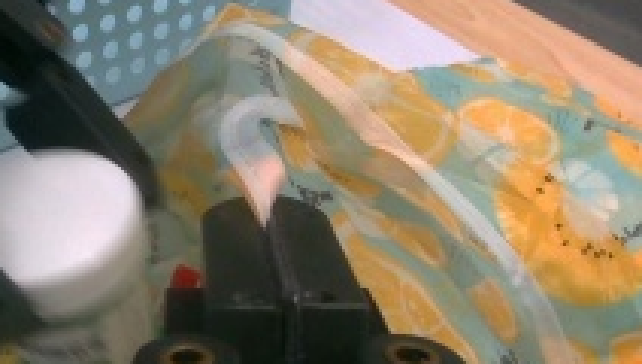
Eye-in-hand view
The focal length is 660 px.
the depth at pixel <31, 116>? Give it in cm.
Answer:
Depth: 14.9 centimeters.
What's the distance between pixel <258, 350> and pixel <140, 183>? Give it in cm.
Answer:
The distance is about 7.8 centimeters.
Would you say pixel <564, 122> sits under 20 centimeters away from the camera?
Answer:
No.
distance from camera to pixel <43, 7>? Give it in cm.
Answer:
I'd say 14.8 centimeters.
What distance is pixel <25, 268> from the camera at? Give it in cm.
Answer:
10.0 centimeters from the camera.
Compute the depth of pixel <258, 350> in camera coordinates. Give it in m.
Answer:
0.080 meters or so.
